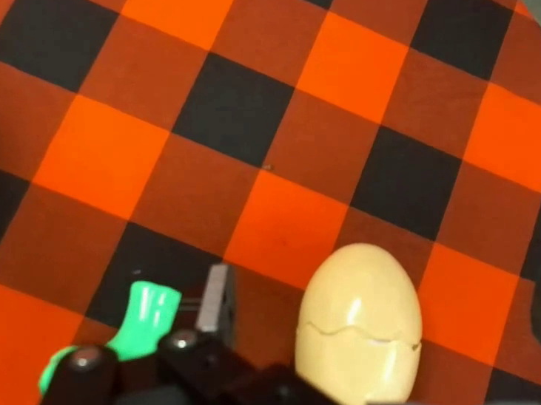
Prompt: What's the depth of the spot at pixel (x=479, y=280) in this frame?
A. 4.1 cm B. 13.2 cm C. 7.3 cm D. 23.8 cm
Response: D.

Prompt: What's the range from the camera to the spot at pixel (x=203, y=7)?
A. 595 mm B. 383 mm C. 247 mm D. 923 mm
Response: C.

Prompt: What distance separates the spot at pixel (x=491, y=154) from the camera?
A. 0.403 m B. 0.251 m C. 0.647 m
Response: B.

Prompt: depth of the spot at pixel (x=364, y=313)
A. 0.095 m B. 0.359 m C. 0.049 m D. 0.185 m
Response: D.

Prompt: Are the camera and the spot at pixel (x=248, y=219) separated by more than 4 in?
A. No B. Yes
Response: B.

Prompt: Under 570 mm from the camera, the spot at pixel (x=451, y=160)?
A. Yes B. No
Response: A.

